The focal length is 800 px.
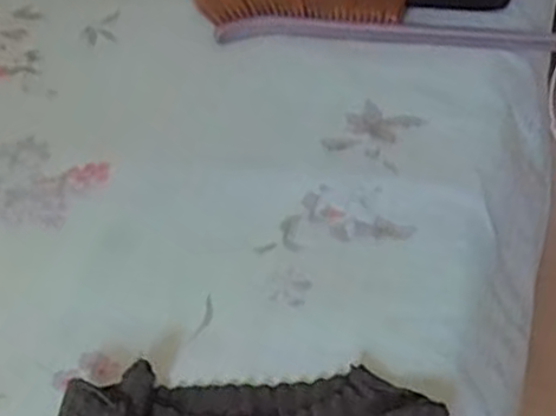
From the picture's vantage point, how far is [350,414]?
48.3 cm

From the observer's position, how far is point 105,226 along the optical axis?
0.647 meters

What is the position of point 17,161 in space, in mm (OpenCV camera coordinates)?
(-224, -39, 724)

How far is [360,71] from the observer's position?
74.2 centimetres

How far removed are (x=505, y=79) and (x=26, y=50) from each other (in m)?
0.477

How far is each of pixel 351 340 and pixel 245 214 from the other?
15.8 centimetres

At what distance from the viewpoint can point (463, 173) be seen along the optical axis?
2.090ft

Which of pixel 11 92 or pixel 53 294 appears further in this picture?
pixel 11 92

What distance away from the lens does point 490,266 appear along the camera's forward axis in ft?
1.938

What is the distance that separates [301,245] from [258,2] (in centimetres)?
32.2

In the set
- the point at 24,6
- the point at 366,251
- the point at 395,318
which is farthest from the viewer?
the point at 24,6

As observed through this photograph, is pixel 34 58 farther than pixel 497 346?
Yes

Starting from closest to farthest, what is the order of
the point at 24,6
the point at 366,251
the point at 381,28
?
the point at 366,251
the point at 381,28
the point at 24,6

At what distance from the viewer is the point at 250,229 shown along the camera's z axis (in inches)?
24.96

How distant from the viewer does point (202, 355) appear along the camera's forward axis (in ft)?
1.766

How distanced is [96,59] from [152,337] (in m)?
0.365

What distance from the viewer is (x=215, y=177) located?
0.670m

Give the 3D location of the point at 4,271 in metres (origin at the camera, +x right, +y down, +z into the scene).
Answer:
(-0.205, 0.048, 0.625)

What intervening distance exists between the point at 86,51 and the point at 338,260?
389mm

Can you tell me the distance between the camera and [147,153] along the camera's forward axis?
699 millimetres

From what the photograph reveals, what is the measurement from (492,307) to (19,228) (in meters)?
0.375

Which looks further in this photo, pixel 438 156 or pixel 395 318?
pixel 438 156

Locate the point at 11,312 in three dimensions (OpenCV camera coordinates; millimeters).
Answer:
(-190, 76, 593)
